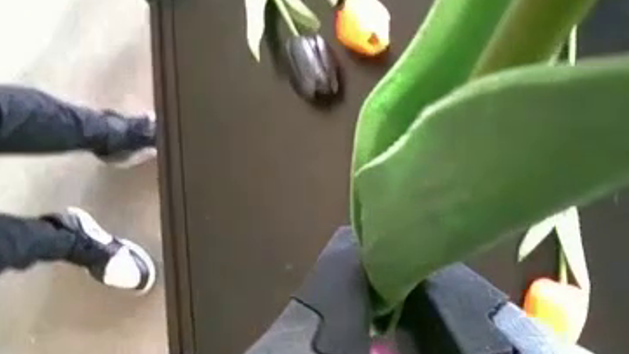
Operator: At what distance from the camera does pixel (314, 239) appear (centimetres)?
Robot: Pixel (314, 239) sits about 40.0 centimetres away.
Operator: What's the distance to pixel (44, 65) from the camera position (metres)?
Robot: Approximately 1.534 metres.
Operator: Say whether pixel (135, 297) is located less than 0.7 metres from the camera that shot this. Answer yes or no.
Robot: no
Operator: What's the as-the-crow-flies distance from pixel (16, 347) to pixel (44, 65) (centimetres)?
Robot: The distance is about 72.4 centimetres.
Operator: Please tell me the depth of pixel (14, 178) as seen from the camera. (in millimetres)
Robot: It's about 1513 millimetres away.
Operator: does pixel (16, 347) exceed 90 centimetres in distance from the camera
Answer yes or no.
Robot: yes
